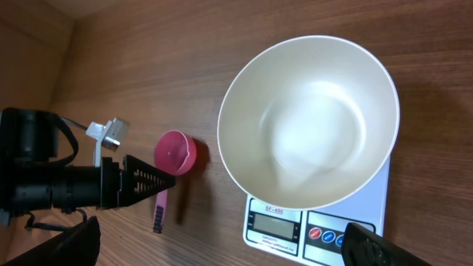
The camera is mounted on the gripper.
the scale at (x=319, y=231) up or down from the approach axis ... down
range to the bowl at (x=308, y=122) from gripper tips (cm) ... 24
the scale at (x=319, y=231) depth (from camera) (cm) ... 28
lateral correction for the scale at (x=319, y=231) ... right
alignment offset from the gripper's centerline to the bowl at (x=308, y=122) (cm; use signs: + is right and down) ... [10, 4]
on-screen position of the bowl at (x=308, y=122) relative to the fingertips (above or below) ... above
